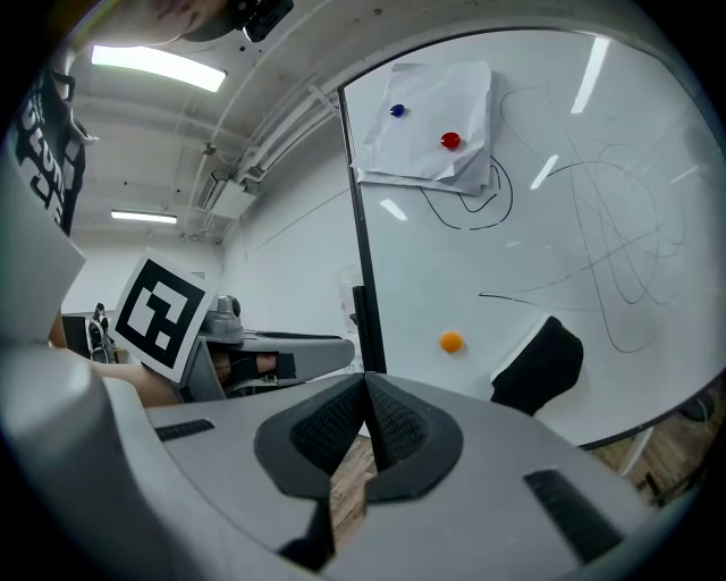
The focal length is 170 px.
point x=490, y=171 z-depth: 7.0 in.
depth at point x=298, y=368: 4.8 in.
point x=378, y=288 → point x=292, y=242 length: 80.7 in.
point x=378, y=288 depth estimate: 10.9 in.
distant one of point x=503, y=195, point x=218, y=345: Point x=503, y=195.
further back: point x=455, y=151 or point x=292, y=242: Point x=292, y=242.
